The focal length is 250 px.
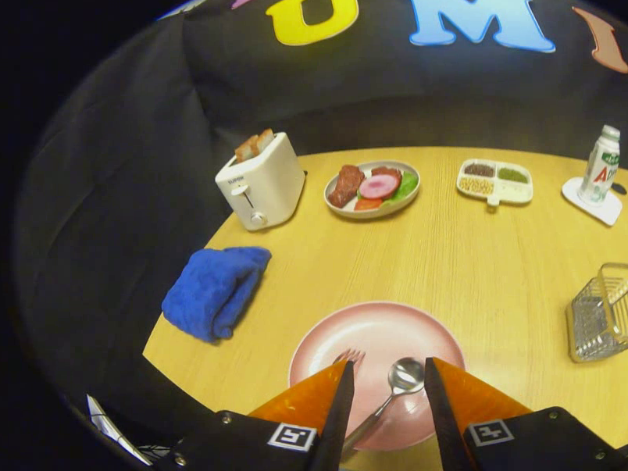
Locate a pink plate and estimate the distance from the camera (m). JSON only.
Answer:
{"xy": [383, 330], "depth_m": 0.270}

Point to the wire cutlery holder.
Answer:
(611, 312)

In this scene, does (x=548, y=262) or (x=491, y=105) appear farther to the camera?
(x=491, y=105)

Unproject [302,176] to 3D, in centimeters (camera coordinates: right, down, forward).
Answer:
(-3.3, -16.2, 59.2)

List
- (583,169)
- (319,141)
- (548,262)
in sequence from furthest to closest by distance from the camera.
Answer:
1. (319,141)
2. (583,169)
3. (548,262)

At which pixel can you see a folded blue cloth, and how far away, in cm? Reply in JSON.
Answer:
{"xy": [215, 291], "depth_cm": 34.3}

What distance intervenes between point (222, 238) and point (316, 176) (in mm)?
297

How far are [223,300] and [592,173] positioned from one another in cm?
70.4

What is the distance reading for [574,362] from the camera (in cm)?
12.1

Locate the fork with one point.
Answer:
(350,355)

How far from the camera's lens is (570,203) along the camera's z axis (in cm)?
28.3

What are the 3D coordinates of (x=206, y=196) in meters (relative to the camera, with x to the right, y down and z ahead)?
(-0.362, -0.148, 0.762)

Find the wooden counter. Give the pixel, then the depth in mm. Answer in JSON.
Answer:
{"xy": [492, 276], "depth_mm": 267}

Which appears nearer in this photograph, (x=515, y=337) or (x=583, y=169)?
(x=515, y=337)

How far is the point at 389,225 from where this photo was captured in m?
0.416

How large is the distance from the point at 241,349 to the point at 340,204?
1.105 feet

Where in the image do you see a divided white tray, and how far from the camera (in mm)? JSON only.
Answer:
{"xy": [494, 183], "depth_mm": 376}

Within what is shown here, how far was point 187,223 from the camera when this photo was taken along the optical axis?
0.707 meters

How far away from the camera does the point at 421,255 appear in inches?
13.52

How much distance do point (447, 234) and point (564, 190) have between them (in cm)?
29.6

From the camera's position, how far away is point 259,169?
0.416 m

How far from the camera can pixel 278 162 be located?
460mm

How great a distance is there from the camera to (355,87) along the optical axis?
0.514 m
